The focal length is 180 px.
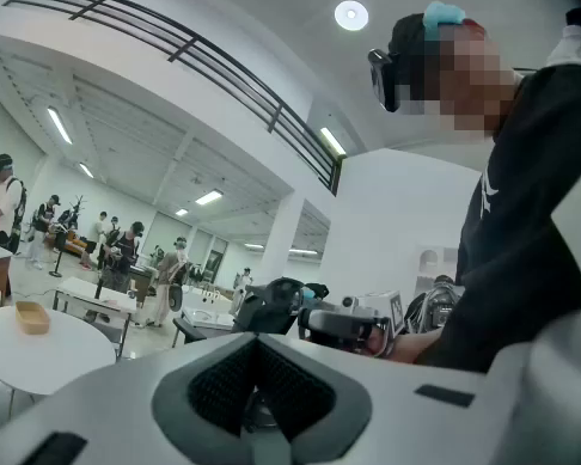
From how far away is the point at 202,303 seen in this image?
149.44 inches

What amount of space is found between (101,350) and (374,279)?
2608 millimetres

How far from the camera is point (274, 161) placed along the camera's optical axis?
2.146m

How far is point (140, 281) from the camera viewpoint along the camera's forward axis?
108.04 inches

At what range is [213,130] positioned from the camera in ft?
5.273

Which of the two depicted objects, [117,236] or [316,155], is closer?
[117,236]

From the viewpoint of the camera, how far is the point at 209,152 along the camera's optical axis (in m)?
2.335

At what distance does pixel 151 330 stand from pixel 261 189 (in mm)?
3017

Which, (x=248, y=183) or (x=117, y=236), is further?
(x=248, y=183)

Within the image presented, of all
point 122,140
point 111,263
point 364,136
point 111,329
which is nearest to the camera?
point 111,329

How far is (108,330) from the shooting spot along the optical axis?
3.238 feet

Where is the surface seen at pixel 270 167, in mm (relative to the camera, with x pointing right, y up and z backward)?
(-218, 773, -2106)

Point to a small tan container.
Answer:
(31, 319)

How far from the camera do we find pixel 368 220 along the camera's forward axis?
264.2 centimetres

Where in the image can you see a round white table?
(52, 358)

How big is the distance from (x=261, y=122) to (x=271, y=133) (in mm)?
209

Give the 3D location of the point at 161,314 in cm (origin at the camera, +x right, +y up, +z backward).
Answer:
(-220.9, -145.2, -245.2)

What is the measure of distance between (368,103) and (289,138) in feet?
8.353

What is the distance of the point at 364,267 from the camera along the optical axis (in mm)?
2411
